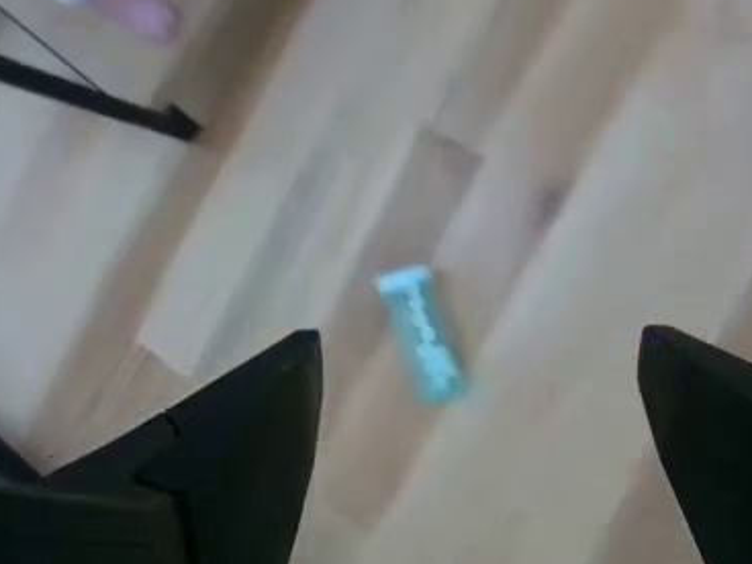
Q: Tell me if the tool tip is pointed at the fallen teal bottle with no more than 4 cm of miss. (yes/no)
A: no
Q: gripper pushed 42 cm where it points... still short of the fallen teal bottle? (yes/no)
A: no
